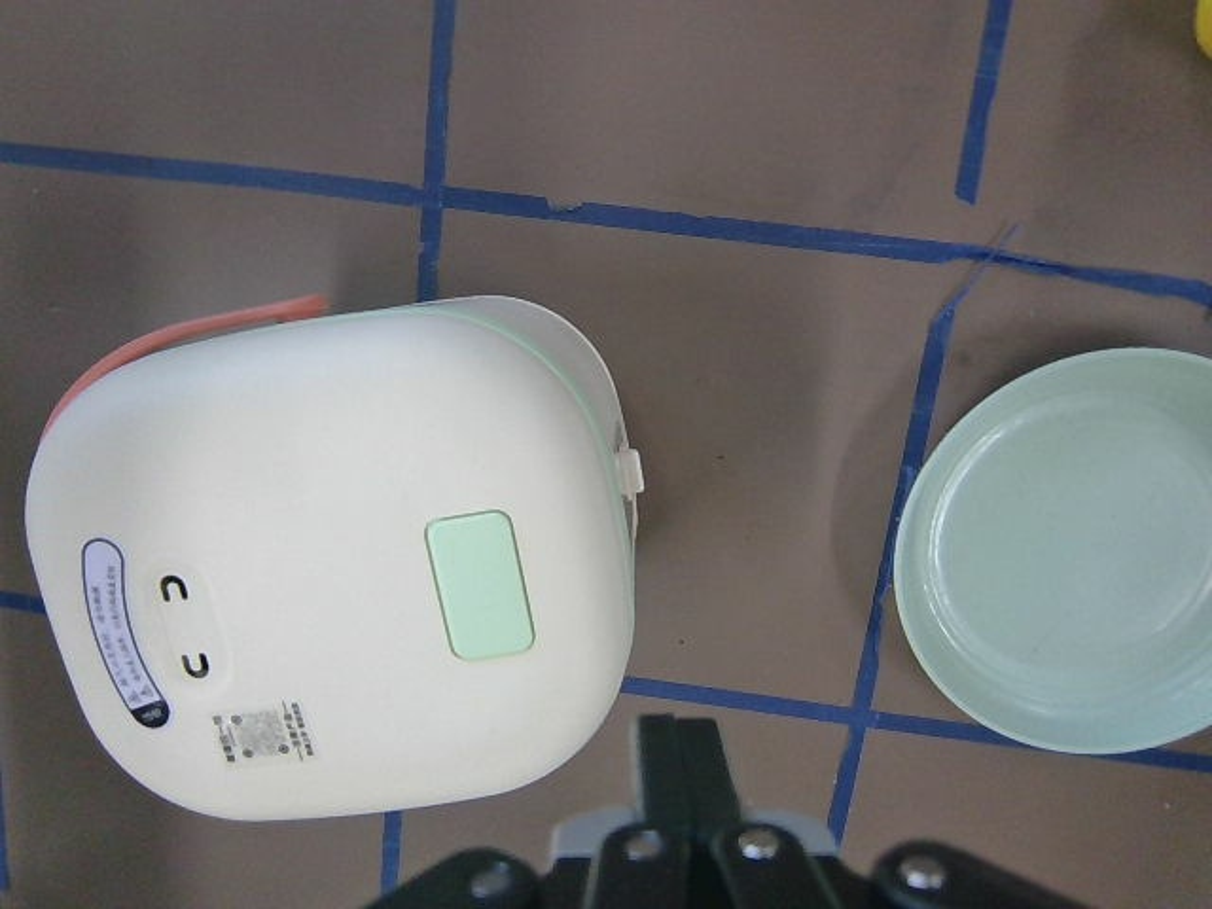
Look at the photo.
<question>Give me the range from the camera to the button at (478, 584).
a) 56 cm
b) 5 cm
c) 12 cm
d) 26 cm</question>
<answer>d</answer>
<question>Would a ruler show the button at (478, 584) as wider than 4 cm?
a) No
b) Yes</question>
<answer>a</answer>
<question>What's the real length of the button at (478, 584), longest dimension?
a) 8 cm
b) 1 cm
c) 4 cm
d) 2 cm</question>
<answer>c</answer>
